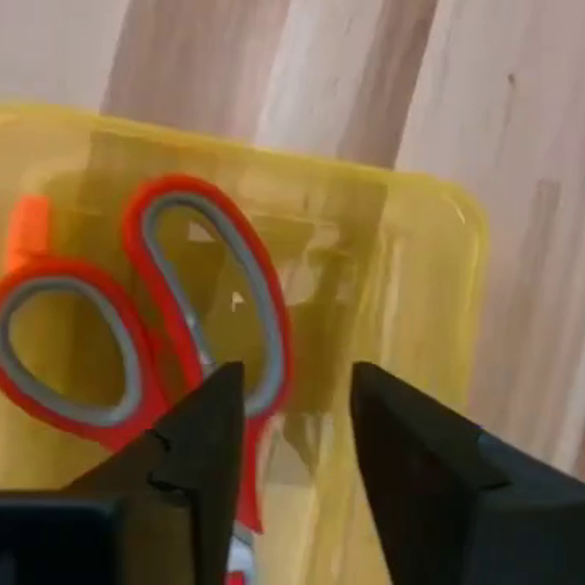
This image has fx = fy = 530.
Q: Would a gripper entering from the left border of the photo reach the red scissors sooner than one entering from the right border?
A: yes
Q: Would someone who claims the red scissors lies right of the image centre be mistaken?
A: yes
